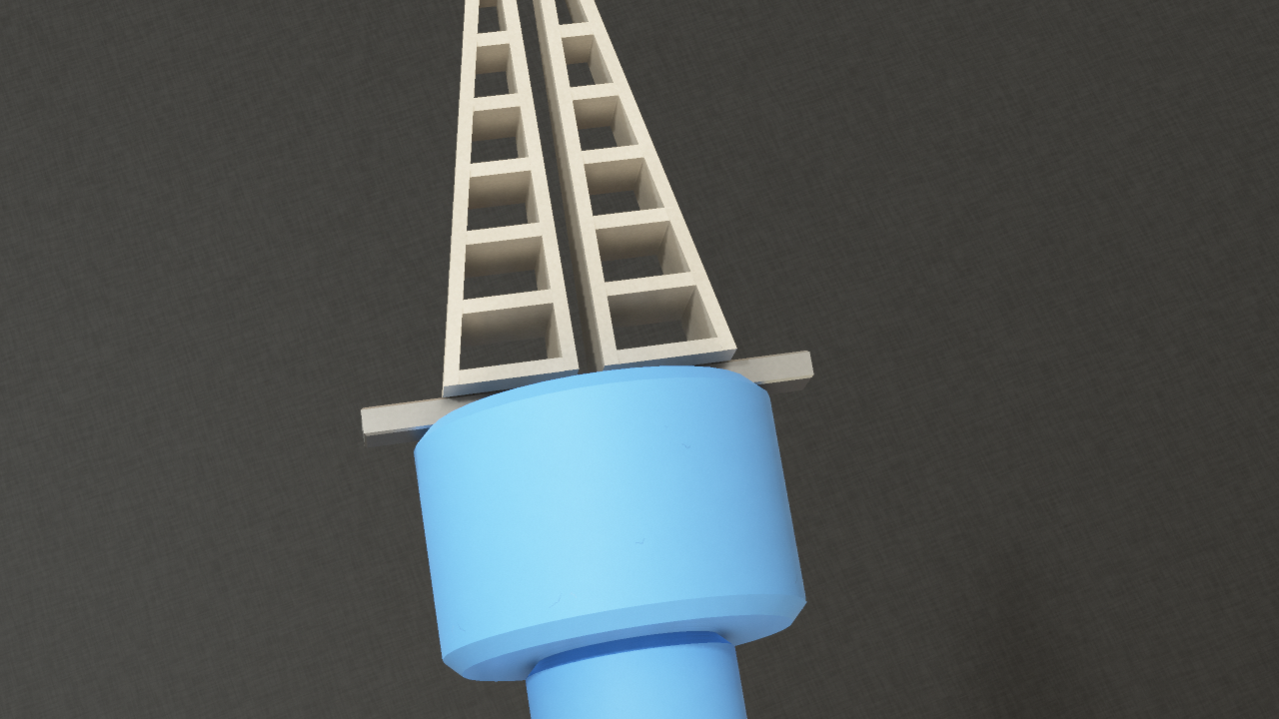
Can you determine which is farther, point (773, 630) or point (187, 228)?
point (187, 228)

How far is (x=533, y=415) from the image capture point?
430 millimetres

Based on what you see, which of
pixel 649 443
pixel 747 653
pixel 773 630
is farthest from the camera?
pixel 747 653

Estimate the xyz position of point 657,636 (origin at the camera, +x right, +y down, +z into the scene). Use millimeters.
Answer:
(4, 55, 437)

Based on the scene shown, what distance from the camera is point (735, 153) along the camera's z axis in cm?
145.6

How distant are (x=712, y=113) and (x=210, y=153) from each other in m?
0.332

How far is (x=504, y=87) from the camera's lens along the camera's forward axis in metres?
1.478

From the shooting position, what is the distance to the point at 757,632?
1.519 feet

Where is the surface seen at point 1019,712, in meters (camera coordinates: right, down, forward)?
(0.223, 0.207, 1.302)

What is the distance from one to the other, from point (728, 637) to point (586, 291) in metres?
0.079

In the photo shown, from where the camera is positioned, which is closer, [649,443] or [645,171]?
[649,443]

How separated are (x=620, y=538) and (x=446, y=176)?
104.8 cm

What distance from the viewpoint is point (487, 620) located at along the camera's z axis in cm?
42.9

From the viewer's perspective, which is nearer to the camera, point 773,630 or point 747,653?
point 773,630

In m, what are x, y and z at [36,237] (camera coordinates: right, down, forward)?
(-0.390, -0.079, 1.437)

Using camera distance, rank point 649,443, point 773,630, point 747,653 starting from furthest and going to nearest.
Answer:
point 747,653, point 773,630, point 649,443

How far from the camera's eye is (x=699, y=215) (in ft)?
4.717

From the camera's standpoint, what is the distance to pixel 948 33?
58.71 inches

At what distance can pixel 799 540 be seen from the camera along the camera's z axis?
1.347 m

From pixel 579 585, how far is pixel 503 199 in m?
0.102

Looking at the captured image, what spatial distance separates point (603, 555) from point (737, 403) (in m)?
0.044

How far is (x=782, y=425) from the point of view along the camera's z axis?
4.519 ft

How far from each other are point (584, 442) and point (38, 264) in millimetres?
1073
